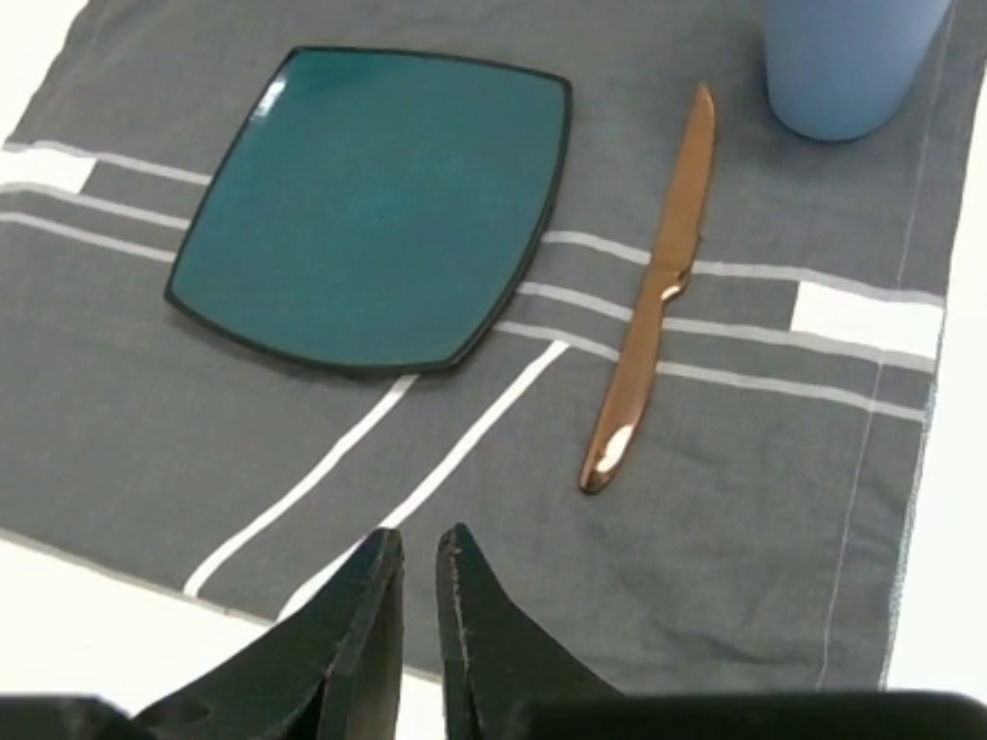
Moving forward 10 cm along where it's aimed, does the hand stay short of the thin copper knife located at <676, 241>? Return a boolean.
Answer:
True
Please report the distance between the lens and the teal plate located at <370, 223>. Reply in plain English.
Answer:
About 43.4 cm.
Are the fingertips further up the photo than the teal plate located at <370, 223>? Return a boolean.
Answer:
False.
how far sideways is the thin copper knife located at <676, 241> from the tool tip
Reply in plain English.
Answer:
10.8 cm right, roughly.
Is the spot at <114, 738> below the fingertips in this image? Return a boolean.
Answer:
True.
